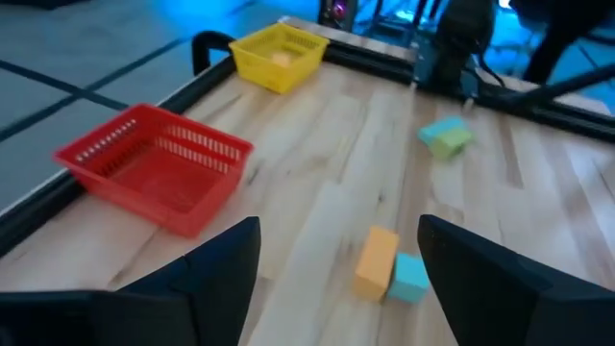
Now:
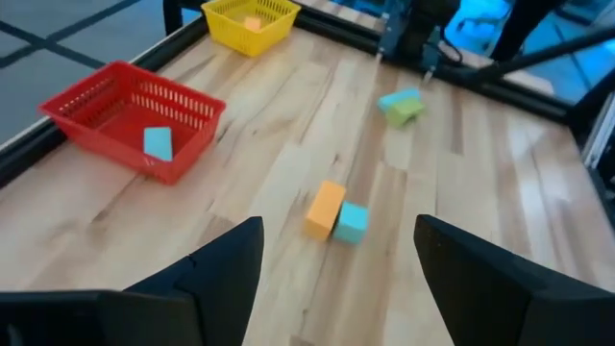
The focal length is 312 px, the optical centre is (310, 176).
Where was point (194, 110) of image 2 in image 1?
[219, 152]
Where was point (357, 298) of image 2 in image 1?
out of view
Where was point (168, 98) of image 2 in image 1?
[192, 141]
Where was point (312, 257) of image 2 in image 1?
[365, 321]
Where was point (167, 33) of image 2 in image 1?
[195, 74]
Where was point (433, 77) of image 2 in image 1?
[475, 104]
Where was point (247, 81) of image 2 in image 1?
[277, 117]
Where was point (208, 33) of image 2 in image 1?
[235, 71]
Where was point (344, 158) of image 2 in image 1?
[389, 197]
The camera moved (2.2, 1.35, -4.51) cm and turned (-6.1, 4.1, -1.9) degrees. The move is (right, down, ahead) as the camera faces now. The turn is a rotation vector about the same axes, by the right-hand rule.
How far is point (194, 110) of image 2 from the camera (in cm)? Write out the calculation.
Same point in image 1: (219, 152)
Lens distortion: small
Corrected for the turn = (219, 152) rotated by (6.1, -4.1, 1.9) degrees = (194, 114)
Parallax in y = 114 − 110 = 4 px, too small to triangulate
Depth ≈ 38.5 cm
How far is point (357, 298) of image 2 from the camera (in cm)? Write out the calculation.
Same point in image 1: out of view, so can't triangulate
Depth ≈ 31.5 cm
